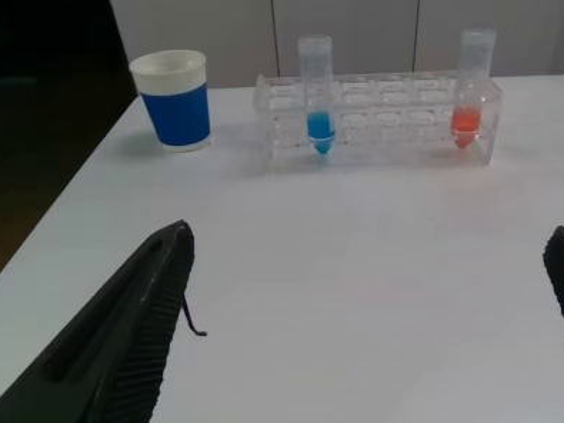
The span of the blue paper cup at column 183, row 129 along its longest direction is 0.11 m.
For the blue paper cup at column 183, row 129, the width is 0.06 m.
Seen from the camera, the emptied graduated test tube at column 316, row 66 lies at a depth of 0.44 m.
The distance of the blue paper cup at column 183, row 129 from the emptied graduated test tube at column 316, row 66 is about 0.16 m.
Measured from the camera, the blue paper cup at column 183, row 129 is 0.50 m away.
